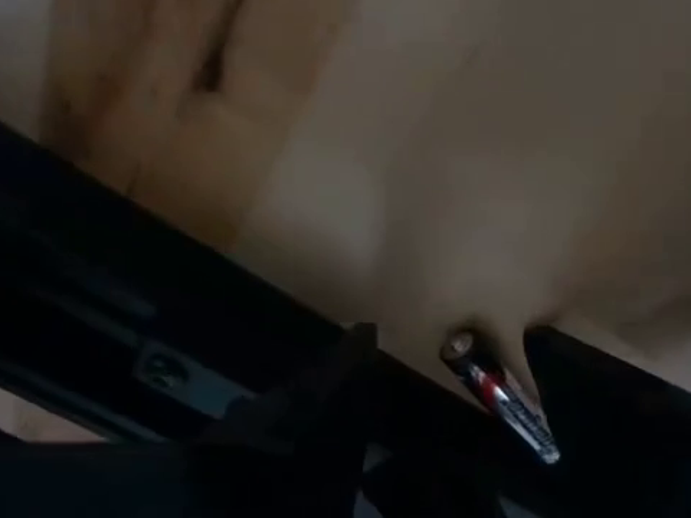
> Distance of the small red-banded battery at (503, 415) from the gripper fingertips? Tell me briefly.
The small red-banded battery at (503, 415) sits 2.1cm from the gripper's fingertips.
